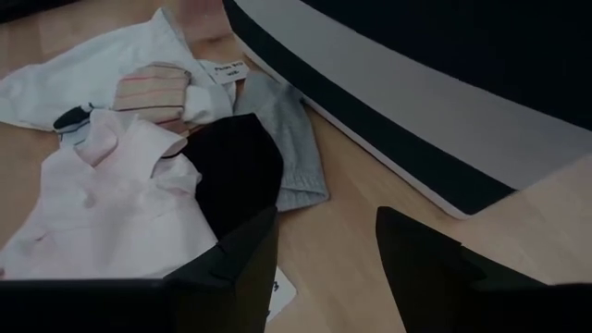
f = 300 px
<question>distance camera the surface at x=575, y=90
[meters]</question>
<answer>0.117m</answer>
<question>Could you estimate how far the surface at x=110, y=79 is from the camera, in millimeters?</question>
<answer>370mm</answer>
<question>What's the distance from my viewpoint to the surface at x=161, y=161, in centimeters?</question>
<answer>25.6cm</answer>
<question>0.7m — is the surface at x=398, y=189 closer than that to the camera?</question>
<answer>yep</answer>
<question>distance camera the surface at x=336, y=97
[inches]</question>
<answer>10.6in</answer>
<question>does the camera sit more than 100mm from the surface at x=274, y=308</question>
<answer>yep</answer>
